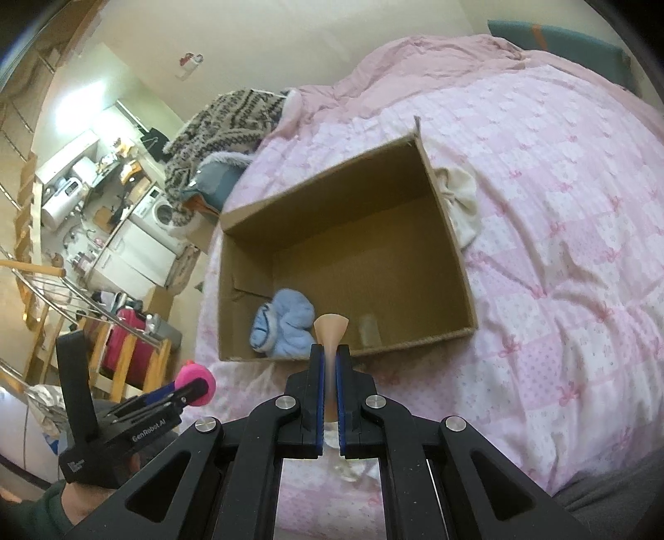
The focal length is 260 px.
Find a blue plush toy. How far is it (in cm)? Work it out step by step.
Pixel: (280, 332)
Opposite edges: (282, 289), (282, 356)
Span in pixels = 356 - 289 = 67 px
Real span ~ 9.0 cm
Distance from the camera = focal length * real span / span in pixels = 260 * 9.0 / 67 = 34.9 cm
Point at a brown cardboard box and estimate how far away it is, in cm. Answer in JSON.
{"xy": [363, 237], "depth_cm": 32.6}
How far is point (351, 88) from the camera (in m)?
1.052
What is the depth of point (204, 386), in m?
0.226
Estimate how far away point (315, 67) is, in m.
1.108
